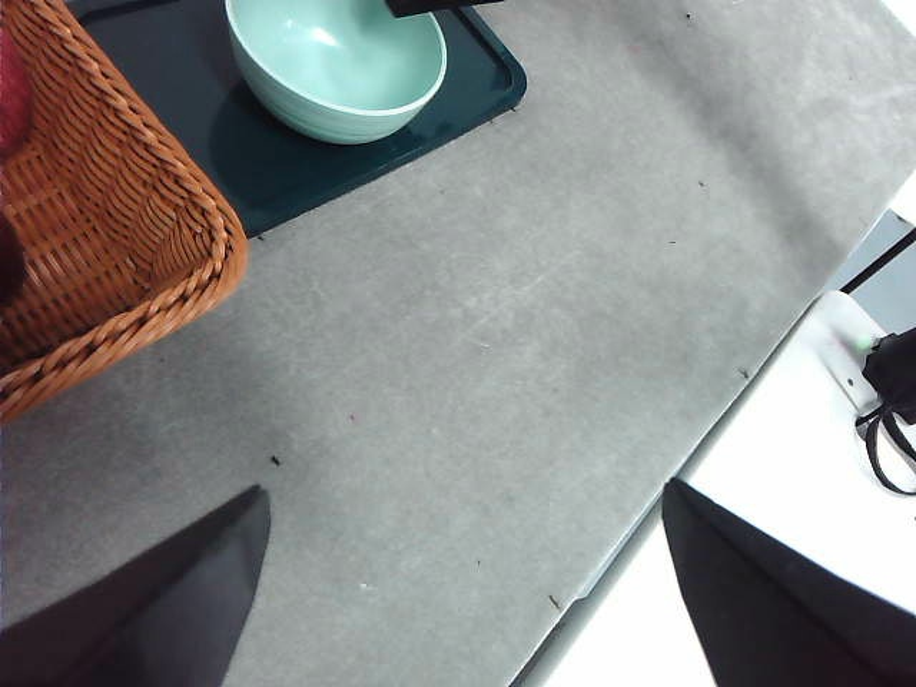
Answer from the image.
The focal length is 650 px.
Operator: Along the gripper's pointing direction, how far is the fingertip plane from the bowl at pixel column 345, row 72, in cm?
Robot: Around 34.5 centimetres forward.
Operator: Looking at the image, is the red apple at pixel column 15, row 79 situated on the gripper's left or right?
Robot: left
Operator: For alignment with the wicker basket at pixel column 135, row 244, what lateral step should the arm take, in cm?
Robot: About 15.6 centimetres left, I think.
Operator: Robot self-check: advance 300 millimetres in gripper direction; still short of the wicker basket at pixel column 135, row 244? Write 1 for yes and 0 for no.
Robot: 0
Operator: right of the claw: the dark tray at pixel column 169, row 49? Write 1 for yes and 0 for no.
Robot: 0
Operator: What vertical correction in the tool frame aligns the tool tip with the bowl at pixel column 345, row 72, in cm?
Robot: The TCP, moving up or down in gripper coordinates to center on the bowl at pixel column 345, row 72, needs to go 8.8 centimetres up.
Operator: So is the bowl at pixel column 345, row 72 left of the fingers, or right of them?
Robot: Left, I think.
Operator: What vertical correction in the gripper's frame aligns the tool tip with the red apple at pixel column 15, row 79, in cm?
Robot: The up/down offset of the red apple at pixel column 15, row 79 from the tool axis, in the gripper's own frame, is 8.0 centimetres up.
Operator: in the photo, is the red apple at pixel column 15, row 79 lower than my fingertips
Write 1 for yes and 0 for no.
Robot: 0.
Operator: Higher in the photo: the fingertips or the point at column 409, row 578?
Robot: In the photo, the fingertips appear higher than the point at column 409, row 578.
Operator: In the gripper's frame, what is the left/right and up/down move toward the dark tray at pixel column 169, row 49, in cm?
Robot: The gripper should go 17.2 centimetres left and 9.8 centimetres up.
